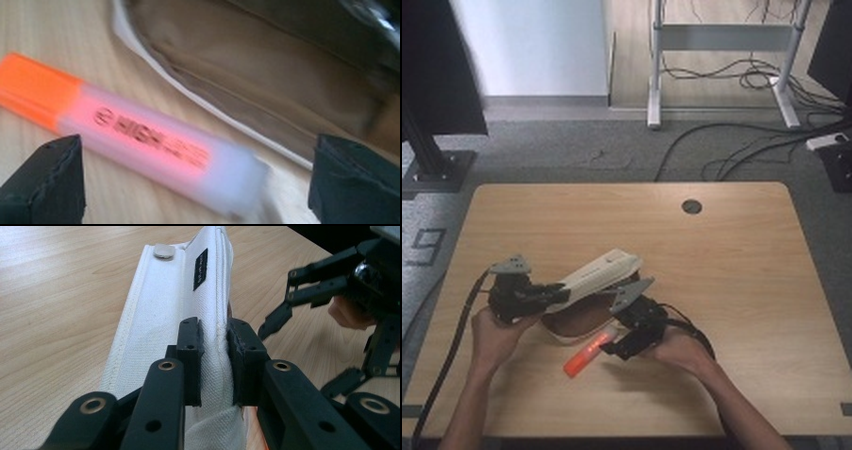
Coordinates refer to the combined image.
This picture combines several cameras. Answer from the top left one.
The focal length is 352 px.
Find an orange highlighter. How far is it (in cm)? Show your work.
Location: (128, 136)
Edge pixels: (113, 158), (138, 107)
Size in pixels = √((138 − 113)² + (158 − 107)²) = 57 px
True size ≈ 2.2 cm
Depth = focal length × true size ÷ size in pixels = 352 × 2.2 ÷ 57 = 13.6 cm
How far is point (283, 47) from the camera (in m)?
0.148
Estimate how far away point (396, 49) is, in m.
0.137
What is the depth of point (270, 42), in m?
0.149
